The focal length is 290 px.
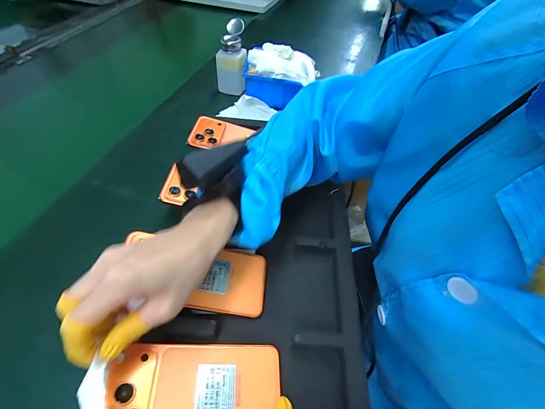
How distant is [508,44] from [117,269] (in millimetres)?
314

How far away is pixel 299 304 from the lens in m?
0.337

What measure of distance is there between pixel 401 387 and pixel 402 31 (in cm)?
116.5

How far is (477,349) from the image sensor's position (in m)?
0.188

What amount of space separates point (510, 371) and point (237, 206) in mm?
226

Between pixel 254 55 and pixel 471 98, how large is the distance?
420 mm

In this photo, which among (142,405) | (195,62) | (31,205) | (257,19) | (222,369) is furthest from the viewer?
(195,62)

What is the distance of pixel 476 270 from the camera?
0.644 feet

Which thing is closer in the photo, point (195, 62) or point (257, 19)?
point (257, 19)

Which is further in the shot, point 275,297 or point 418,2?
point 418,2

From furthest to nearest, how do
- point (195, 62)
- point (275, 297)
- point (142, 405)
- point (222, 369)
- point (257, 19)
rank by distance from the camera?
point (195, 62)
point (257, 19)
point (275, 297)
point (222, 369)
point (142, 405)

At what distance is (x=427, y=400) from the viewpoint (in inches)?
9.63

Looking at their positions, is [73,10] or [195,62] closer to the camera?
[73,10]

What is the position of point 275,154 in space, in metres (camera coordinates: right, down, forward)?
(0.003, -0.055, 0.320)

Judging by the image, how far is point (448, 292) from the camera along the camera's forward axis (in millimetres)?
215

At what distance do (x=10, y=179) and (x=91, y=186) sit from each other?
1.524 feet

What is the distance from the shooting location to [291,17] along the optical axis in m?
0.969

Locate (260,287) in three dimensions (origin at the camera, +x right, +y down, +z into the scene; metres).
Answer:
(-0.014, 0.096, 0.341)

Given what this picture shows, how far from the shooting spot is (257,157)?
12.02 inches

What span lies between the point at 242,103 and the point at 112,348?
480 millimetres

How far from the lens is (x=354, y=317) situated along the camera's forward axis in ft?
1.056

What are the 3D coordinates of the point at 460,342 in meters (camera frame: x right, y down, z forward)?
(0.128, 0.093, 0.198)

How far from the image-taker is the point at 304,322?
322 millimetres
